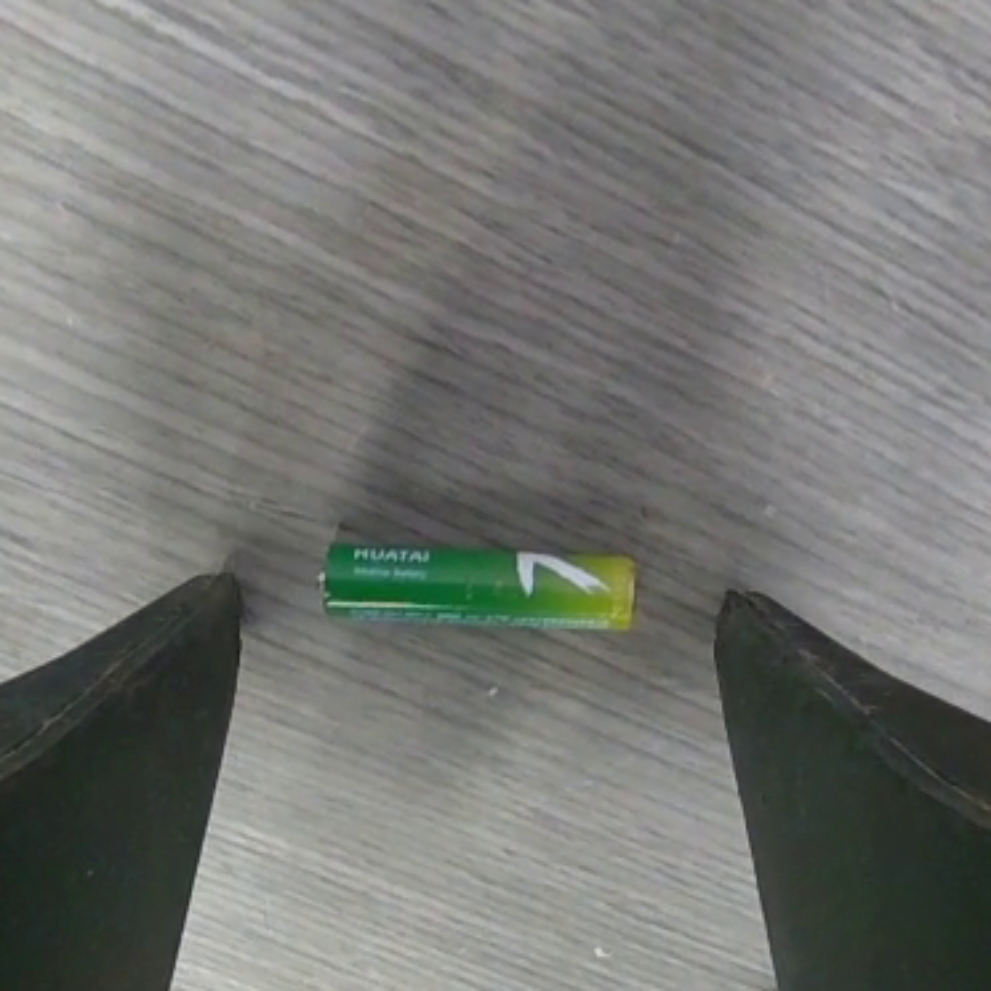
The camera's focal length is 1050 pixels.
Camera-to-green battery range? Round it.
6 in.
